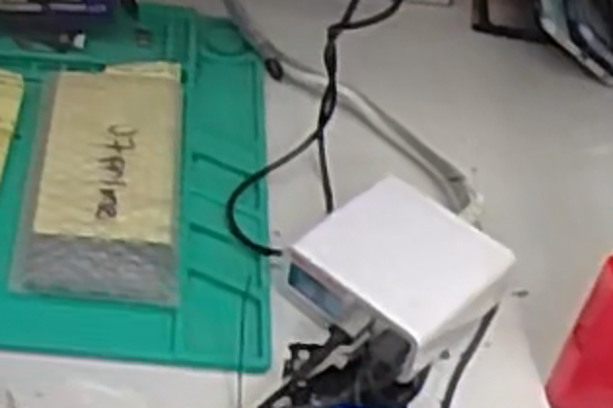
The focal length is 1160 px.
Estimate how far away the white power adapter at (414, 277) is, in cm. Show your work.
Edges: (323, 218), (474, 326)
True size ≈ 9.8 cm
Apparent size = √((474 - 323)² + (326 - 218)²) = 186 px
Distance from the camera = focal length × true size / apparent size = 1160 × 9.8 / 186 = 61.1 cm
